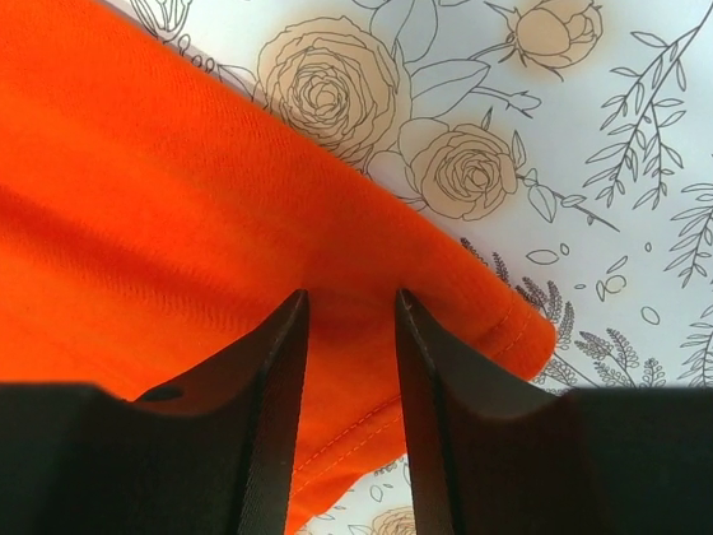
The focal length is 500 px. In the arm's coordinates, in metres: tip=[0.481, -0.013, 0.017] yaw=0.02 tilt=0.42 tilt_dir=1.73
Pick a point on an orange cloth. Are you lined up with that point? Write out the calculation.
Orange cloth: pixel (135, 213)
Going straight down, the gripper lands at: (351, 299)
Offset right in the image ≈ -0.063 m
Offset up in the image ≈ 0.025 m
Image right, in the arm's axes = (cos(yaw), sin(yaw)) = (cos(0.02), sin(0.02)) = (1.000, 0.020)
Image up, in the arm's axes = (-sin(yaw), cos(yaw)) = (-0.020, 1.000)
Move = offset right × image right + offset up × image up = -0.063 × (1.000, 0.020) + 0.025 × (-0.020, 1.000) = (-0.064, 0.024) m
Goal = tip + move = (0.481, -0.013) + (-0.064, 0.024) = (0.417, 0.011) m
Distance to move = √((-0.064)² + 0.024²) = 0.068 m
Lined up (within 0.02 m)? 0.068 ≥ 0.02, so no
